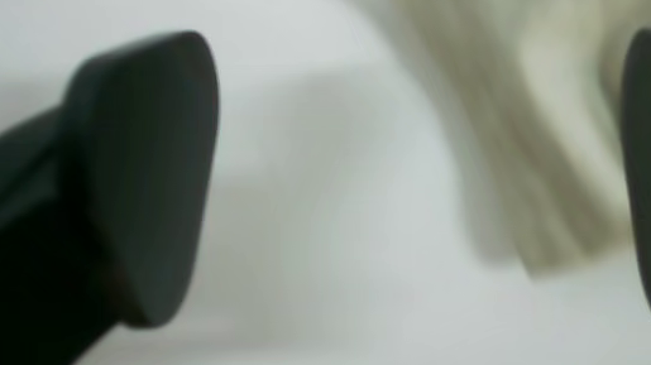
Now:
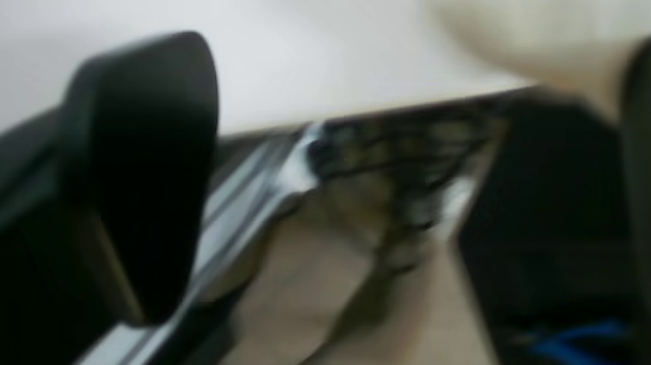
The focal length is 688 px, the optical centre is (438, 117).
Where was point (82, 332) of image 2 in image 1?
on the gripper
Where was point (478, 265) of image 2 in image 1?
out of view
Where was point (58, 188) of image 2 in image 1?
on the gripper
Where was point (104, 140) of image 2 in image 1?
on the gripper
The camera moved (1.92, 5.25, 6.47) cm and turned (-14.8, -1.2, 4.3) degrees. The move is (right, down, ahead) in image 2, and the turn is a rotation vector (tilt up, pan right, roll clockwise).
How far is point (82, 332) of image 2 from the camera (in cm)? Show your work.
In image 1: it moves with the camera, so can't triangulate
Depth ≈ 8.1 cm
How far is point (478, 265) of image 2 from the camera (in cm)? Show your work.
In image 1: out of view, so can't triangulate
Depth ≈ 58.4 cm
